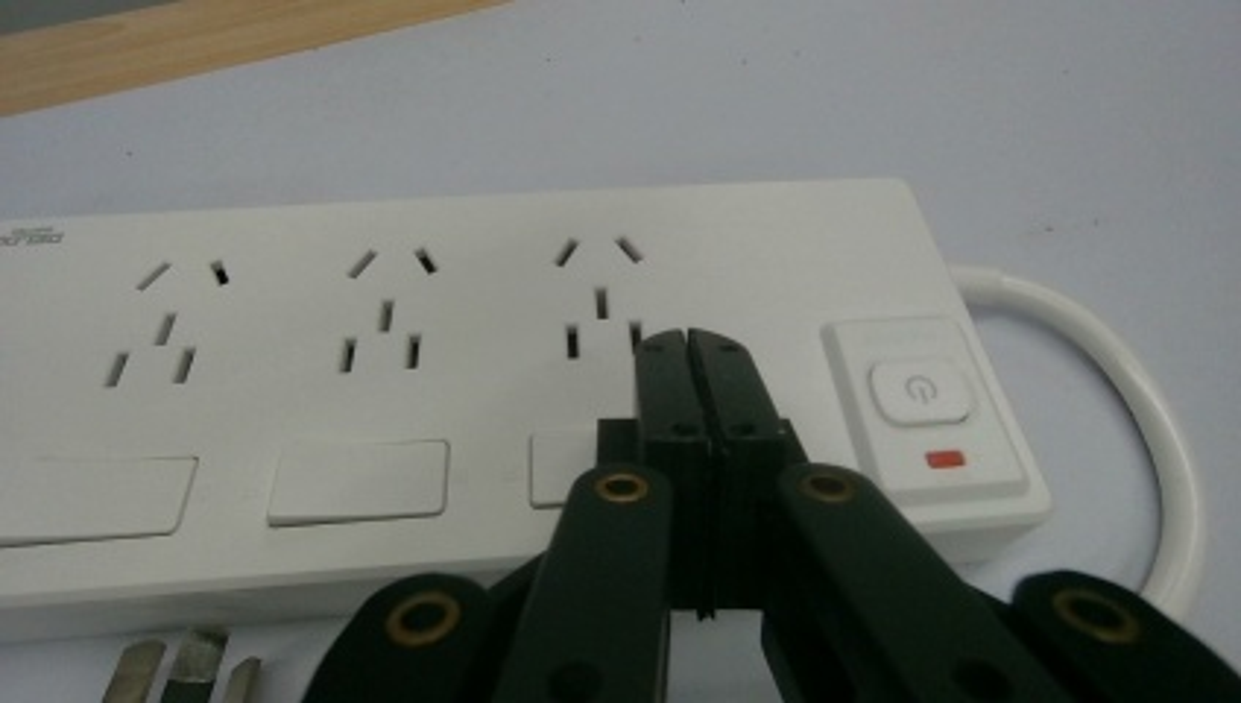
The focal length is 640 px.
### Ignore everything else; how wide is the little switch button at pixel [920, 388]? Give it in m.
0.018 m

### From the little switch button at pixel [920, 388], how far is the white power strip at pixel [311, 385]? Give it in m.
0.115 m

